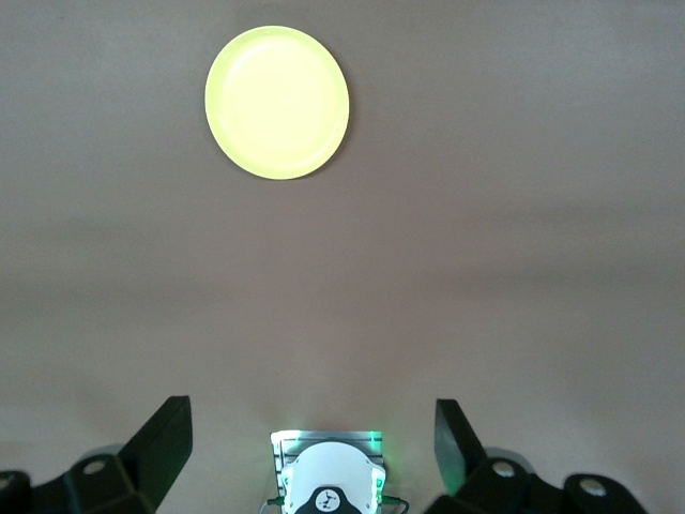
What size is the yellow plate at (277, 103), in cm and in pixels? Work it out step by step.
Real size: about 18.6 cm
Edges: (277, 26), (277, 179)
Size in the image = 179 - 26 = 153 px
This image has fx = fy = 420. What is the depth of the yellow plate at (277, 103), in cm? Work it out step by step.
Depth = focal length * real size / size in the image = 420 * 18.6 / 153 = 51.1 cm
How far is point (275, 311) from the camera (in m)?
0.643
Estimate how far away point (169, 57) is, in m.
0.527
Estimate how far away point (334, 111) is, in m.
0.534
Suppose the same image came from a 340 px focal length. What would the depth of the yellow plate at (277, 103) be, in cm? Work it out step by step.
Depth = focal length * real size / size in the image = 340 * 18.6 / 153 = 41.3 cm
